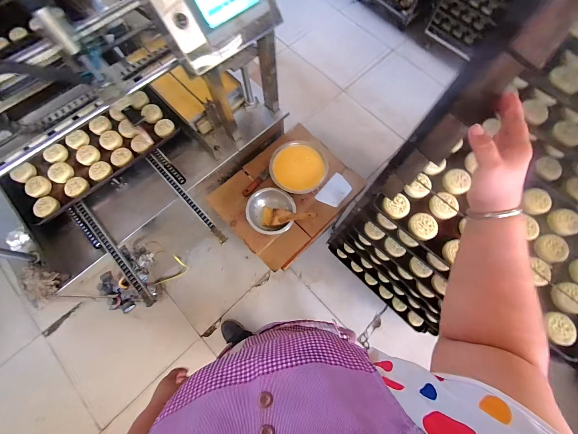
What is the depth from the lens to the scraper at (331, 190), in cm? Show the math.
Edge pixels: (343, 176), (319, 201)
Real size parallel to the image plane ≈ 14.3 cm
Size in the image = √((343 - 319)² + (201 - 176)²) = 35 px
Focal length ≈ 250 px
Distance = focal length × real size / size in the image = 250 × 14.3 / 35 = 102.1 cm
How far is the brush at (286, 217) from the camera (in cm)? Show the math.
Edge pixels: (264, 210), (315, 216)
Real size parallel to the image plane ≈ 19.6 cm
Size in the image = √((315 - 264)² + (216 - 210)²) = 51 px
Distance = focal length × real size / size in the image = 250 × 19.6 / 51 = 96.1 cm
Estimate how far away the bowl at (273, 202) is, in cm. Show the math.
Edge pixels: (245, 211), (297, 211)
Real size parallel to the image plane ≈ 19.9 cm
Size in the image = 297 - 245 = 52 px
Distance = focal length × real size / size in the image = 250 × 19.9 / 52 = 95.7 cm
